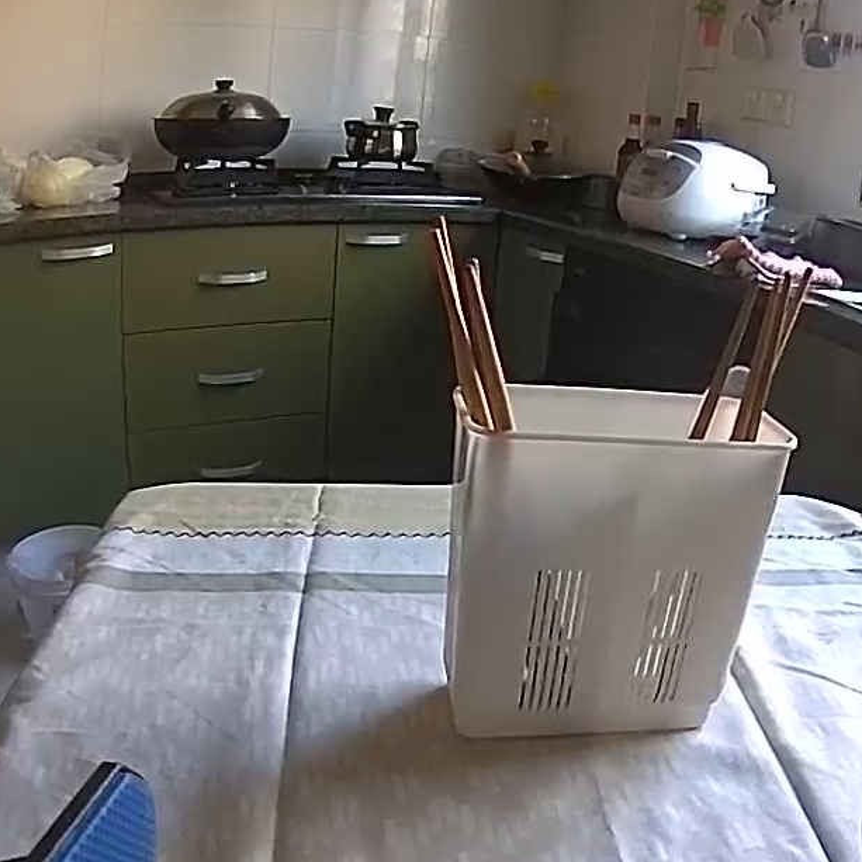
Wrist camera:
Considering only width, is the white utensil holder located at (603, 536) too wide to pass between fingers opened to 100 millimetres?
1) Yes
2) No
1)

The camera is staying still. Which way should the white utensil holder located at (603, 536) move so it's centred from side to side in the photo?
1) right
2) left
2)

